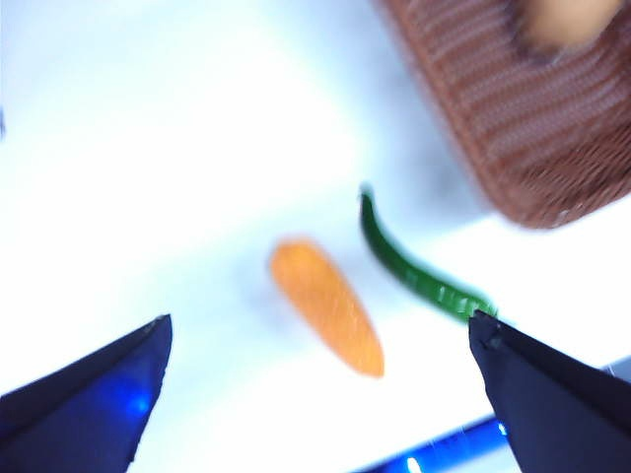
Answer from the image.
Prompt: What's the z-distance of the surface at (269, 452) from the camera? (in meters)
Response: The camera is 0.370 m from the surface at (269, 452).

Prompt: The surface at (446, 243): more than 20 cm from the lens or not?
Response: yes

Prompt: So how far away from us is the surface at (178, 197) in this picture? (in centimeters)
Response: 42.7 cm.

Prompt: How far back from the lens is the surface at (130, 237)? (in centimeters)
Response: Maybe 41.9 cm.

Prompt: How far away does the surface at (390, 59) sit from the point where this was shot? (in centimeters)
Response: I'd say 45.8 cm.

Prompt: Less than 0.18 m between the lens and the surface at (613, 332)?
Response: no

